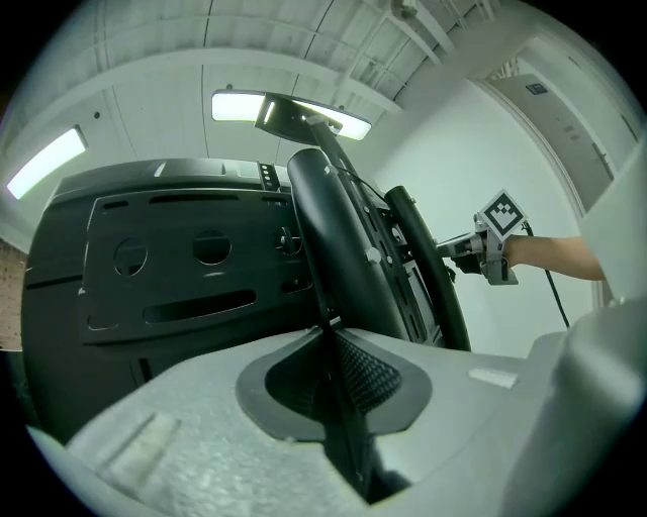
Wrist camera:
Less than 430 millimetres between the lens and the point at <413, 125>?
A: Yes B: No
B
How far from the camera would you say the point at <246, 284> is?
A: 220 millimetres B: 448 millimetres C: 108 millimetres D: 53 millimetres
C
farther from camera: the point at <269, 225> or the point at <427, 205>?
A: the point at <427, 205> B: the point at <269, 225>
A
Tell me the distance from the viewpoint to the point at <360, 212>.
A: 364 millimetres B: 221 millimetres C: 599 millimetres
B
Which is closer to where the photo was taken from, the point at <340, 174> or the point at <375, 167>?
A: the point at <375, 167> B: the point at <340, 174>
B
